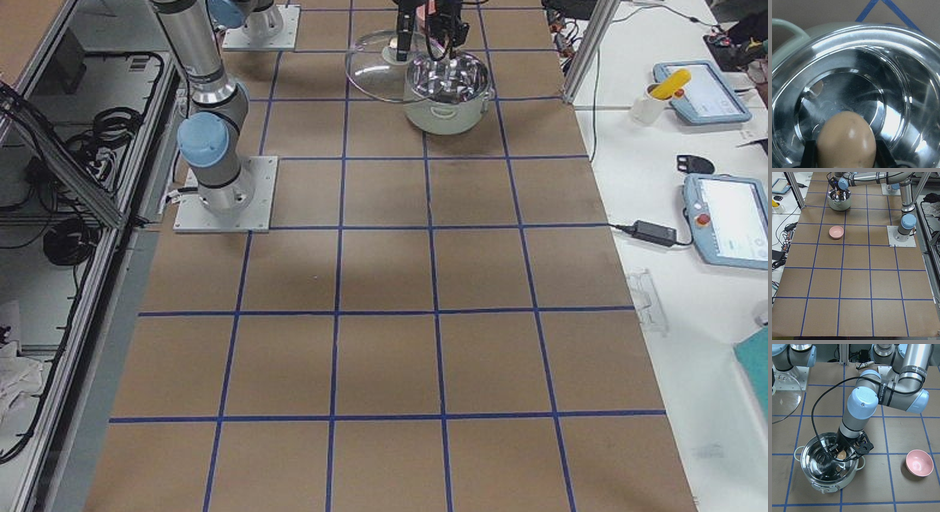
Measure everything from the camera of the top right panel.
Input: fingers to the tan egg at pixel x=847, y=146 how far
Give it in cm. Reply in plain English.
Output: 3.0 centimeters away.
